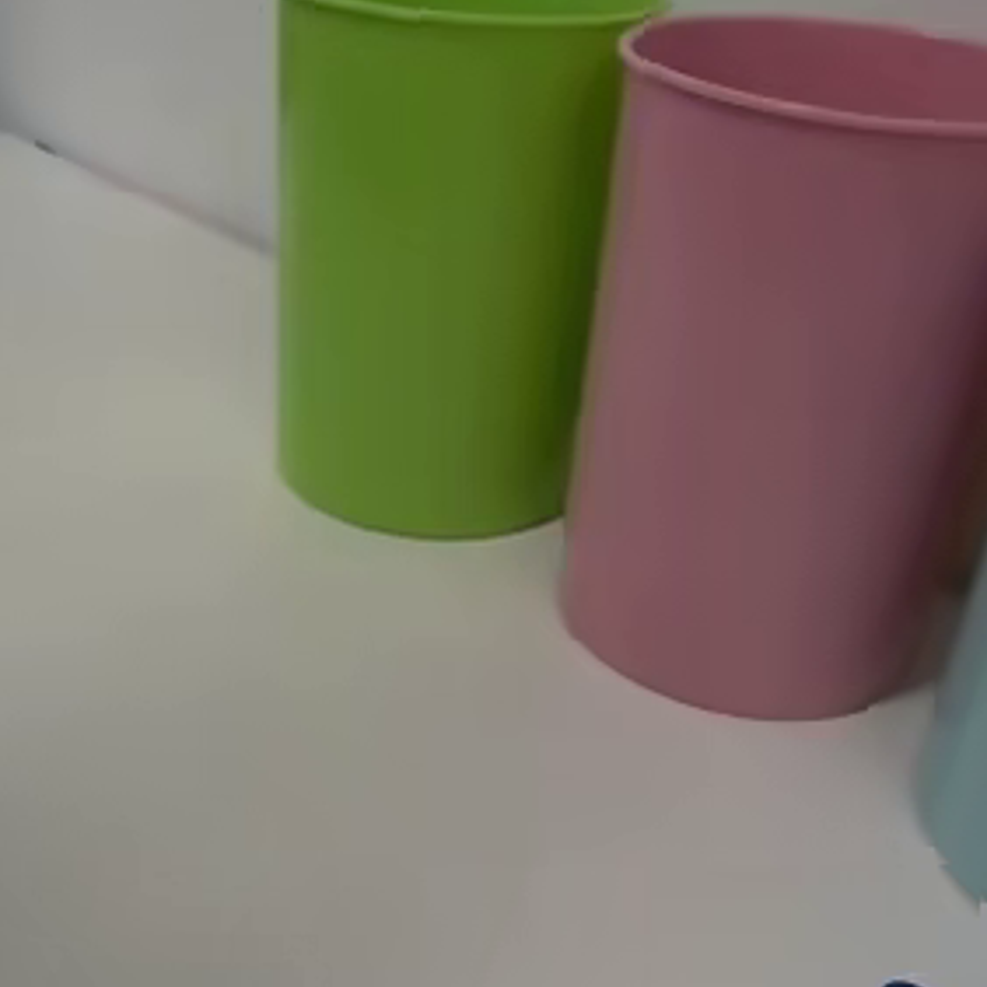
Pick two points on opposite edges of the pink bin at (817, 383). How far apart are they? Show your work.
Real size ≈ 26.8 cm
Edges: (788, 719), (875, 25)
Size in pixels = √((875 - 788)² + (719 - 25)²) = 699 px
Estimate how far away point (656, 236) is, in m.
0.46
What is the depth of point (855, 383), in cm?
44.8
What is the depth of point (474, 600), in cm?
58.3
